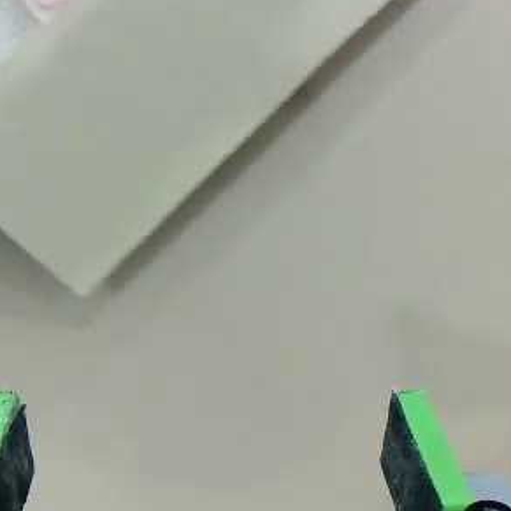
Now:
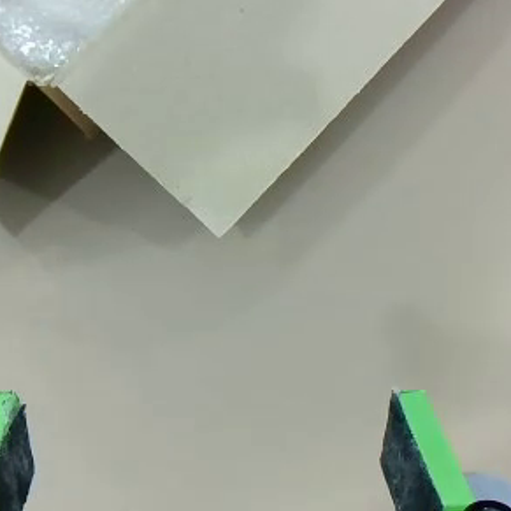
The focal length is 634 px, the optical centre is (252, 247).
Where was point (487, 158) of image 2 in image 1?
[485, 159]
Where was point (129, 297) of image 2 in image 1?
[128, 297]
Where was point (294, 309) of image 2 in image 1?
[292, 309]
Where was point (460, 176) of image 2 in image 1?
[459, 176]
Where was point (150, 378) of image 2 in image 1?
[149, 378]
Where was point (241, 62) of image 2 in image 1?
[240, 63]
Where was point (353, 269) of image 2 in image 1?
[352, 269]
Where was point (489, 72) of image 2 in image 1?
[487, 73]
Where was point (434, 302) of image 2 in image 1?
[433, 302]
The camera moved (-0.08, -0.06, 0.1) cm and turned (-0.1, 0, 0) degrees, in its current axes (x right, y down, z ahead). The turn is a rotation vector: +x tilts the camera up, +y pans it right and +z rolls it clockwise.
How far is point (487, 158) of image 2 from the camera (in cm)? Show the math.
Match in image 1: (485, 159)
Lens distortion: too large to triangulate
Depth by eye ≈ 39.7 cm
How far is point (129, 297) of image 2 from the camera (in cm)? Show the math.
Match in image 1: (128, 297)
Lens distortion: small
Without the rotation = (128, 297) rotated by (0.1, 0, 0) degrees = (128, 296)
Shift in x = 128 − 129 = -1 px, too small to triangulate
Depth by eye ≈ 39.8 cm
